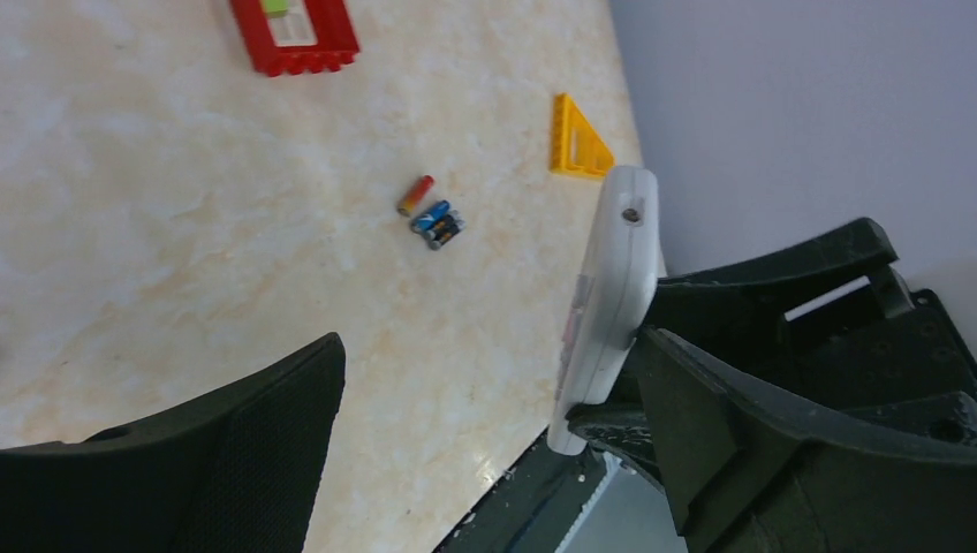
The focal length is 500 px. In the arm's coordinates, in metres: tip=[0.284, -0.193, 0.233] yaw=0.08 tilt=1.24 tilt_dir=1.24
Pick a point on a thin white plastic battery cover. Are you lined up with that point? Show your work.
Thin white plastic battery cover: at (619, 275)
Spot straight below the gripper: (219, 353)
Offset right in the picture ~ 0.011 m
Offset up in the picture ~ 0.017 m
Picture right, in the arm's axes = (cos(yaw), sin(yaw)) = (cos(0.08), sin(0.08)) = (0.997, 0.080)
Picture up, in the arm's axes = (-sin(yaw), cos(yaw)) = (-0.080, 0.997)
Move = offset right * picture right + offset up * picture up = 0.011 * (0.997, 0.080) + 0.017 * (-0.080, 0.997) = (0.010, 0.018) m
Target = tip + move = (0.284, -0.193) + (0.010, 0.018) = (0.294, -0.175) m
Length of the move = sqrt(0.010**2 + 0.018**2) = 0.021 m
Lined up (within 0.02 m)? 0.021 >= 0.02, so no
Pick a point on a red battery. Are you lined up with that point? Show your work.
Red battery: at (408, 204)
Spot straight below the gripper: (219, 353)
Offset right in the picture ~ 0.128 m
Offset up in the picture ~ 0.121 m
Picture right, in the arm's axes = (cos(yaw), sin(yaw)) = (cos(0.08), sin(0.08)) = (0.997, 0.080)
Picture up, in the arm's axes = (-sin(yaw), cos(yaw)) = (-0.080, 0.997)
Move = offset right * picture right + offset up * picture up = 0.128 * (0.997, 0.080) + 0.121 * (-0.080, 0.997) = (0.118, 0.131) m
Target = tip + move = (0.284, -0.193) + (0.118, 0.131) = (0.402, -0.062) m
Length of the move = sqrt(0.118**2 + 0.131**2) = 0.176 m
Lined up (within 0.02 m)? 0.176 >= 0.02, so no
